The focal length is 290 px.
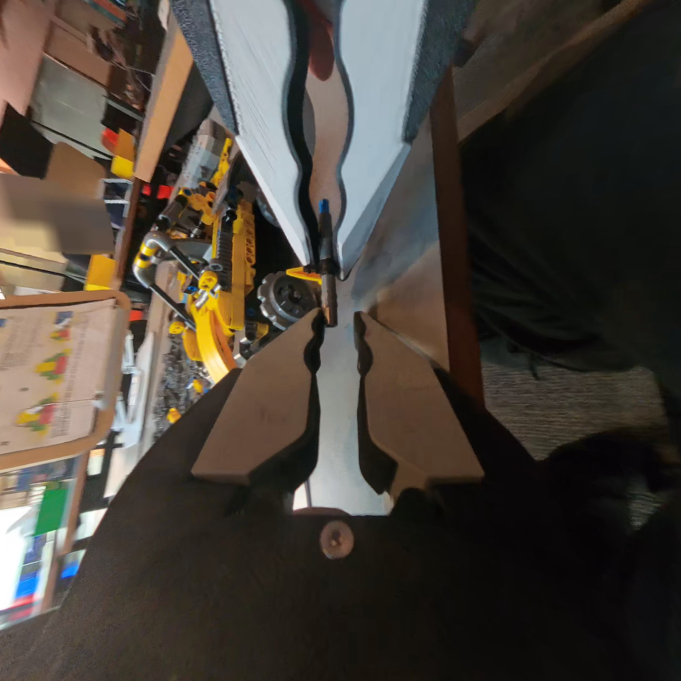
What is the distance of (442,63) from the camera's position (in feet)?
0.27

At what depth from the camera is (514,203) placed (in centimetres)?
20.3

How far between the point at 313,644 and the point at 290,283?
159 mm

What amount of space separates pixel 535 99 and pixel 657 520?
28.5 centimetres

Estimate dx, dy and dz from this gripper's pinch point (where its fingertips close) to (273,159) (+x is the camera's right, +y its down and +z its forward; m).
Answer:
(-0.025, -0.054, -0.043)

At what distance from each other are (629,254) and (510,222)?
0.07m

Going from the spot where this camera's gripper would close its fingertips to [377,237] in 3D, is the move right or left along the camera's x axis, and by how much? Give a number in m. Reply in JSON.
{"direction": "right", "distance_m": 0.021}

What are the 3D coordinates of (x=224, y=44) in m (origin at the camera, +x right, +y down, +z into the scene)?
(-0.037, -0.094, 0.091)

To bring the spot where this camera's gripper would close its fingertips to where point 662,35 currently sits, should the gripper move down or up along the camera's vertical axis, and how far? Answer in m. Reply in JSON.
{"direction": "up", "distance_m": 0.147}

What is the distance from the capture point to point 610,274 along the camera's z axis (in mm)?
166

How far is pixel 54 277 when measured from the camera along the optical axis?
14.191 feet

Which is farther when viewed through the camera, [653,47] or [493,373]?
[493,373]

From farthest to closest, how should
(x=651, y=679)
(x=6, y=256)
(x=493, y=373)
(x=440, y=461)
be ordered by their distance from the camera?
(x=6, y=256) → (x=493, y=373) → (x=651, y=679) → (x=440, y=461)

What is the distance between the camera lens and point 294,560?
4.7 cm

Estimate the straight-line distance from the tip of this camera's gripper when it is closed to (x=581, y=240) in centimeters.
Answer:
15.6

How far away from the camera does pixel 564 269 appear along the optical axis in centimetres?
18.9

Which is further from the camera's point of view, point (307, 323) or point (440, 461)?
point (307, 323)

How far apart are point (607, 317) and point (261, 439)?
21.6 cm

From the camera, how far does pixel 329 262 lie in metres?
0.13

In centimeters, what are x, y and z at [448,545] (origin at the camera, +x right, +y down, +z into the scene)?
(1.9, 3.5, 4.9)

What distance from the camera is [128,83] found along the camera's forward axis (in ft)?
12.85

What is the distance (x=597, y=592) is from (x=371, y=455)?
9.78 inches

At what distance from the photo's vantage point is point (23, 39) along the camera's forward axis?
13.205ft

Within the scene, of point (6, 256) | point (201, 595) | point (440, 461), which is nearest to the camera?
point (201, 595)

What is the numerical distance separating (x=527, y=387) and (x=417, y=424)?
734 mm

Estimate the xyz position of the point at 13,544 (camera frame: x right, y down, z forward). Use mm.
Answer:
(-4031, 2518, 3524)
